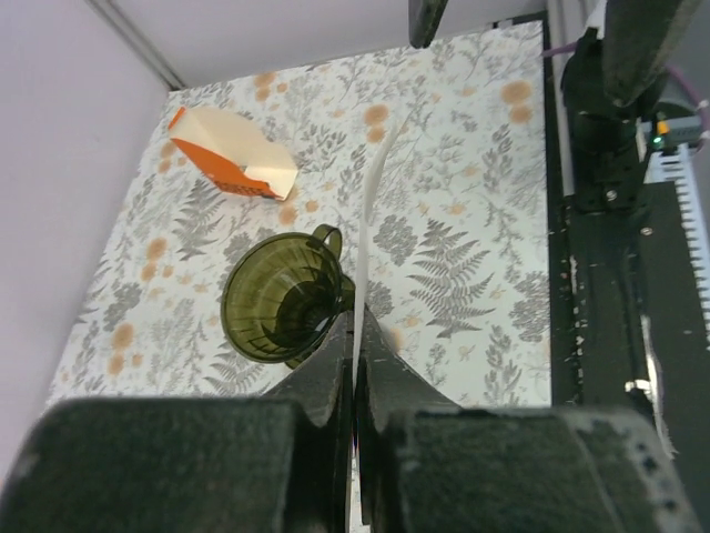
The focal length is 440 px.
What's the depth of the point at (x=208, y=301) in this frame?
0.623 m
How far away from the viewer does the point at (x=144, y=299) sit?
0.666 m
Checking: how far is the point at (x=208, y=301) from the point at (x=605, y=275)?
0.507 m
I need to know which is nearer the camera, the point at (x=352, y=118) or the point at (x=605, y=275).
the point at (x=605, y=275)
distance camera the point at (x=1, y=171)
0.615 m
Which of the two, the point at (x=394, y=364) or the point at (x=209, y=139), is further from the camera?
the point at (x=209, y=139)
